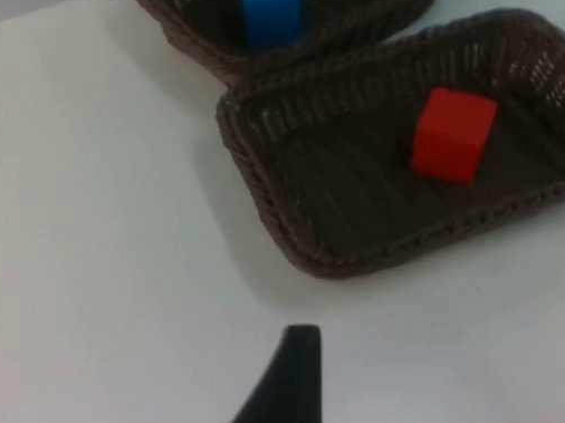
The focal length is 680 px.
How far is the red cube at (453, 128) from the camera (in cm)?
51.8
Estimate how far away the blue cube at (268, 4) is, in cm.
59.5
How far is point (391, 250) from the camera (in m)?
0.433
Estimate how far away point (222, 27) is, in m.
0.650
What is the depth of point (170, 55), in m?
0.649
